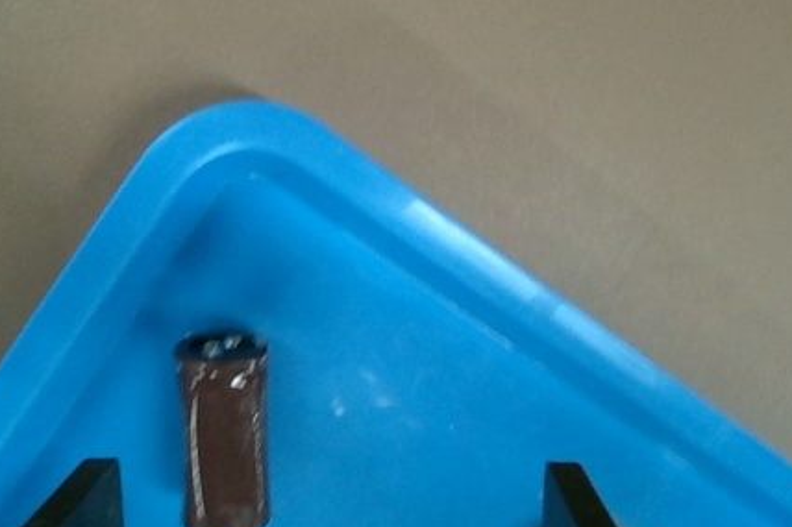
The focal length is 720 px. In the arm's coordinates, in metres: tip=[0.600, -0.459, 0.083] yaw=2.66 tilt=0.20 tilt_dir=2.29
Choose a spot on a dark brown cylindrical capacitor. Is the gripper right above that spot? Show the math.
Dark brown cylindrical capacitor: at (221, 365)
Going straight down, the gripper lands at: (302, 371)
Offset right in the picture ~ -0.025 m
Offset up in the picture ~ 0.014 m
Picture right, in the arm's axes = (cos(yaw), sin(yaw)) = (cos(2.66), sin(2.66)) = (-0.886, 0.463)
Picture up, in the arm's axes = (-sin(yaw), cos(yaw)) = (-0.463, -0.886)
Move = offset right * picture right + offset up * picture up = -0.025 * (-0.886, 0.463) + 0.014 * (-0.463, -0.886) = (0.016, -0.024) m
Target = tip + move = (0.600, -0.459) + (0.016, -0.024) = (0.616, -0.483) m
Distance to move = sqrt(0.016**2 + (-0.024)**2) = 0.029 m
Lined up (within 0.02 m)? 0.029 >= 0.02, so no
